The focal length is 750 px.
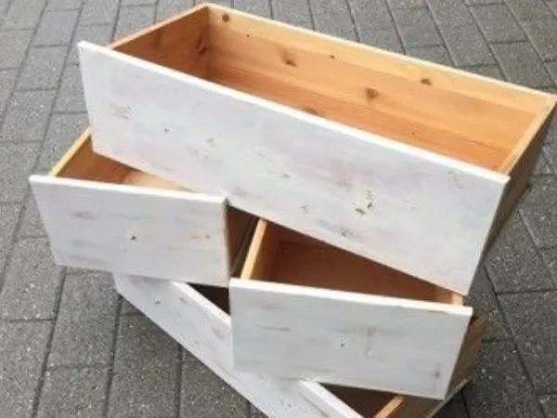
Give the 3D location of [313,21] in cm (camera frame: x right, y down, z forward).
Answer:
(12, -62, 248)

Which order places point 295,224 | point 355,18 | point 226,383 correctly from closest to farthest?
point 295,224 < point 226,383 < point 355,18

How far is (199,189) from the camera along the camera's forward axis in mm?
1312

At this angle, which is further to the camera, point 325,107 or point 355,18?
point 355,18

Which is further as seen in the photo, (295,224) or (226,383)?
(226,383)

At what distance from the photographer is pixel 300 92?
1501 mm

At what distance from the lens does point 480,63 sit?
228 centimetres

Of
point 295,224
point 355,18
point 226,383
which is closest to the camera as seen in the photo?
point 295,224

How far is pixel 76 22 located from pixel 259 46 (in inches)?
49.7

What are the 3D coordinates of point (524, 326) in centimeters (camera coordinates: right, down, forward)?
(51, 24, 156)

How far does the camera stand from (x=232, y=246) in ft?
4.63

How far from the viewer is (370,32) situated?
2.42 metres

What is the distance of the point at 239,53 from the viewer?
151cm

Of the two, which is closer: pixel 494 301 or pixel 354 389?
pixel 354 389

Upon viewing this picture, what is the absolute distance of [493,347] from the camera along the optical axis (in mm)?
1520

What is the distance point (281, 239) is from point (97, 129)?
16.6 inches

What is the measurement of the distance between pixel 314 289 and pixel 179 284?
34 cm

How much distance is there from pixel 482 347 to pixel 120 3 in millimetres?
1755

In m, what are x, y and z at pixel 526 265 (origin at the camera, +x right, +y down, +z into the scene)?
(0.56, 0.13, 1.69)

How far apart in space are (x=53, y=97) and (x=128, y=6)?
535mm

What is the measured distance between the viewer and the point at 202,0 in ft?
8.84

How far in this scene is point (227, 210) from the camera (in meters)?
1.33

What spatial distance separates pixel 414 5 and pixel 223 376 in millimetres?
1607
